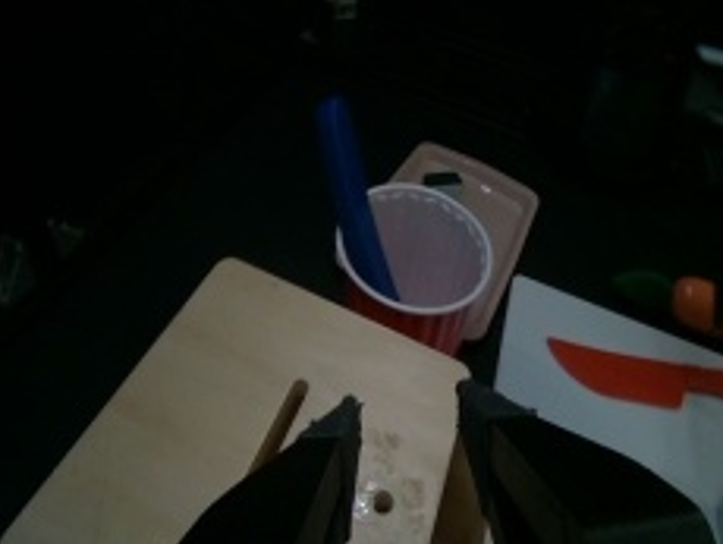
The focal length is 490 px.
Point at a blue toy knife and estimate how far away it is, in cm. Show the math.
Position in the image: (350, 177)
Endpoints: (335, 205), (365, 197)
Span in the image = √((365 − 335)² + (205 − 197)²) = 31 px
Physical span ≈ 1.9 cm
Distance = focal length × physical span ÷ span in the image = 490 × 1.9 ÷ 31 = 30.0 cm
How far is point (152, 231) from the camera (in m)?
0.43
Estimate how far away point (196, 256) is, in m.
0.42
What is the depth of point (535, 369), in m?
0.40
